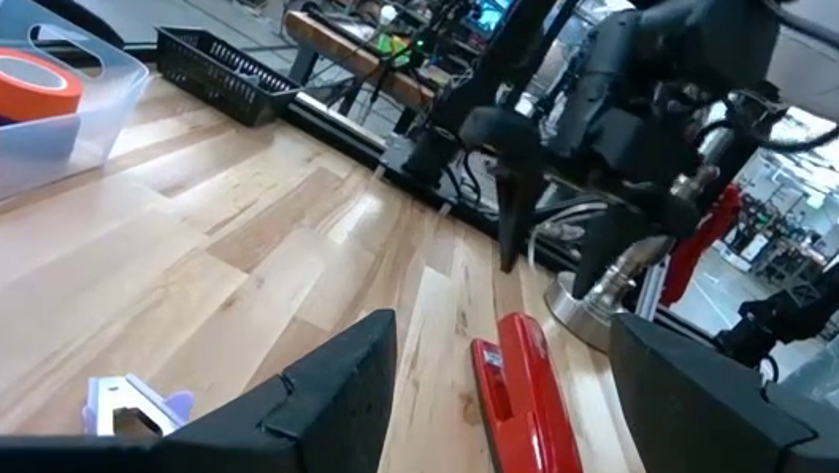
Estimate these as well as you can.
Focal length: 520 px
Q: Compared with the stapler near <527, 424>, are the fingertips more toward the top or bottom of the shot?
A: The fingertips are closer to the top edge than the stapler near <527, 424>.
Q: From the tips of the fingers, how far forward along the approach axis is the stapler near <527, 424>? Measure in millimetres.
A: Approx. 198 mm.
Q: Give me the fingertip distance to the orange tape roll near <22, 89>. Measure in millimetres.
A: About 400 mm.
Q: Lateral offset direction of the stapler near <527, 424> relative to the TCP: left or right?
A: Right, judging by the image.
